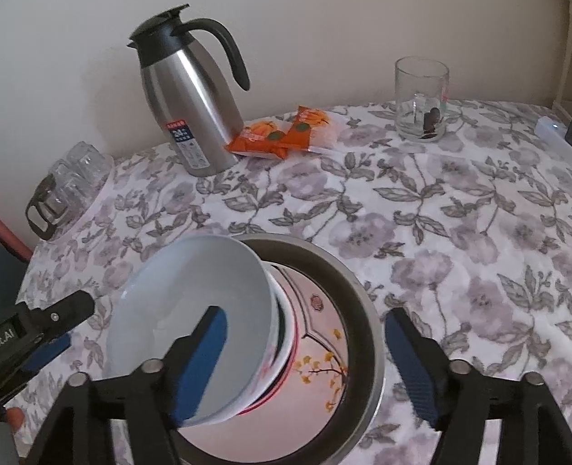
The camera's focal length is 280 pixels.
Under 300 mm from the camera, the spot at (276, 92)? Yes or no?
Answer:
no
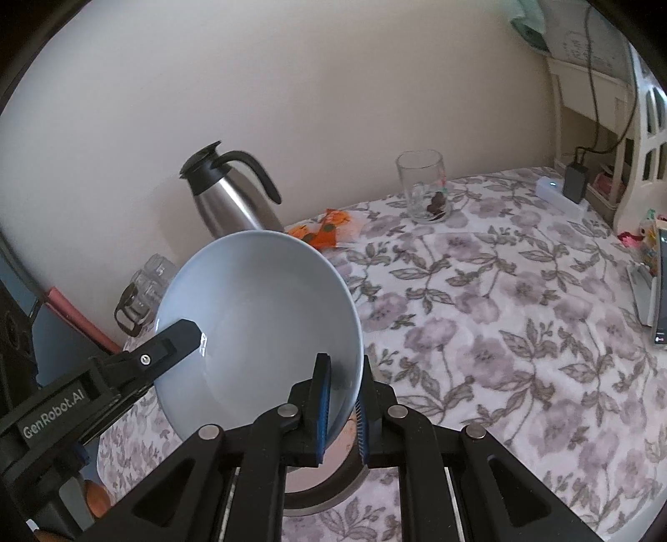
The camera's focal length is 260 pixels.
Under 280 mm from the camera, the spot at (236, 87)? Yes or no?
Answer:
no
